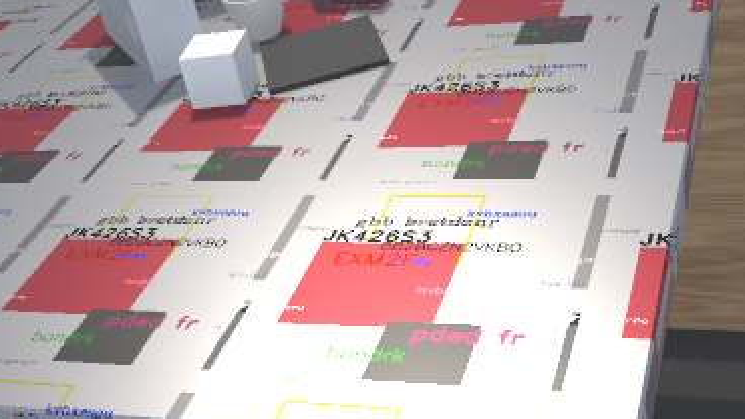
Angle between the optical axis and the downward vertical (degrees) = 59
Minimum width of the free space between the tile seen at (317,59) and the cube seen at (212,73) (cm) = 0.6
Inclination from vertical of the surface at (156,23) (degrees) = 0
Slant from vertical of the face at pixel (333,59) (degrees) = 90
